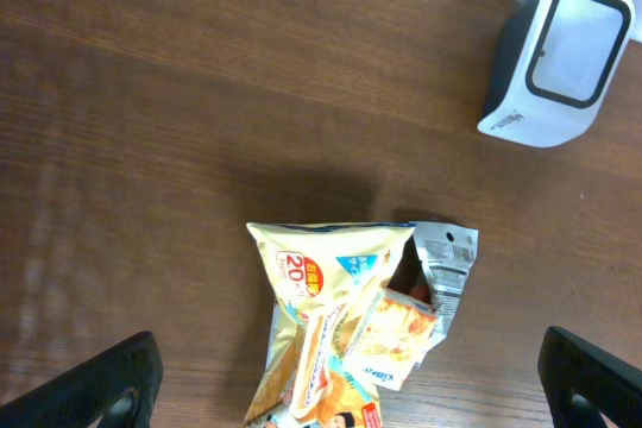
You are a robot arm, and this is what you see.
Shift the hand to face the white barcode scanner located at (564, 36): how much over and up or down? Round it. right: 7in, up: 3in
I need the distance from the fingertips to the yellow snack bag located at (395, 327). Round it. 9in
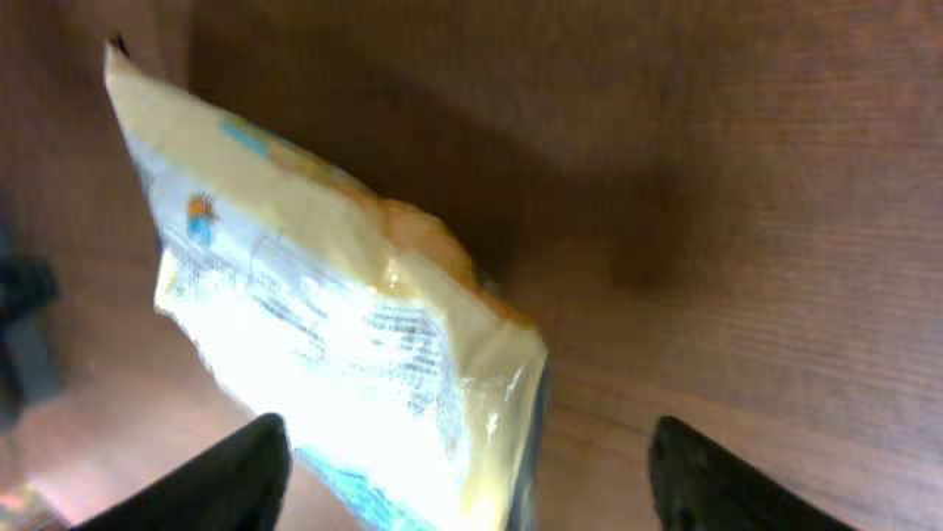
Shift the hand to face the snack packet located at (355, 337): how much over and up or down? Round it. left: 1in, up: 0in
